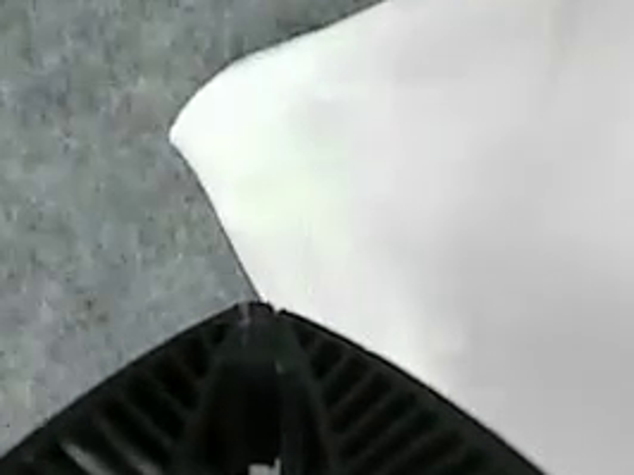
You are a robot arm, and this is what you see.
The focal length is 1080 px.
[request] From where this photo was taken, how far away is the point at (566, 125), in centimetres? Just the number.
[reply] 19.4
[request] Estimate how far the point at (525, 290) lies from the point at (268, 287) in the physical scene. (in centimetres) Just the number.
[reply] 4.8
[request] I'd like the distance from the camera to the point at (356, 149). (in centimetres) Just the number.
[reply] 19.6
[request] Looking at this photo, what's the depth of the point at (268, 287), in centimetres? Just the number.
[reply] 20.3
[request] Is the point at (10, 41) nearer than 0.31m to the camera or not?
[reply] Yes
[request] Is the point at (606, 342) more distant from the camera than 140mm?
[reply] Yes
